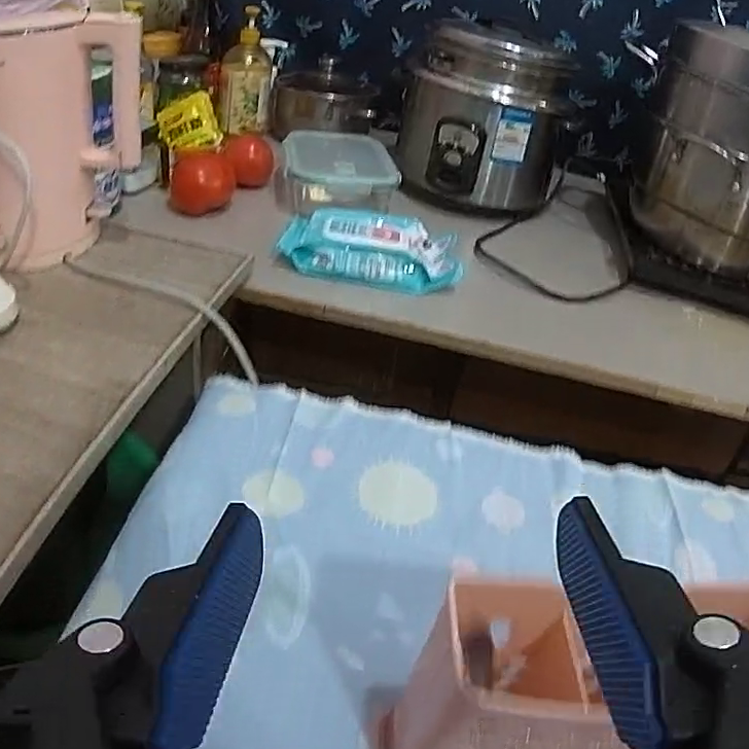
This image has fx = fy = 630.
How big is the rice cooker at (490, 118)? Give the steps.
Real size ~ 23.3 cm
Edge pixels: (404, 102), (566, 134)
Size in the image = sqrt((566 - 404)**2 + (134 - 102)**2) = 165 px
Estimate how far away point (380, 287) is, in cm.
68.1
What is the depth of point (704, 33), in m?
0.674
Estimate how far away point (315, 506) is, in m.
0.438
